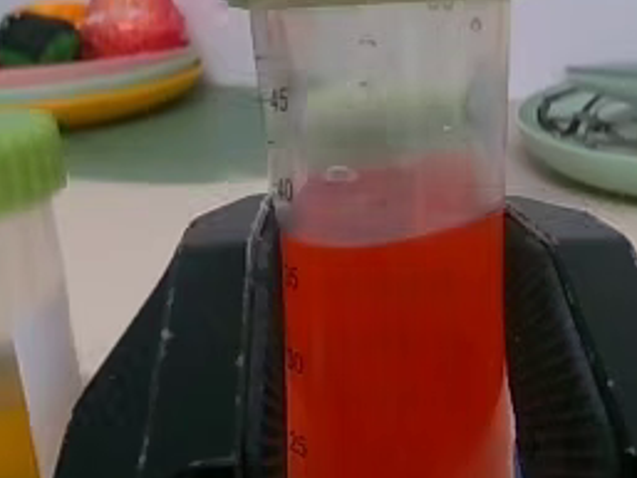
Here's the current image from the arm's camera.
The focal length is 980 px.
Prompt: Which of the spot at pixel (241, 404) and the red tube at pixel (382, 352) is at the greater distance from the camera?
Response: the red tube at pixel (382, 352)

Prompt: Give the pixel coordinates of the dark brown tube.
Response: This photo doesn't show any dark brown tube.

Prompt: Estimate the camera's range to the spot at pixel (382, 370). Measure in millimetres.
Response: Somewhere near 94mm.

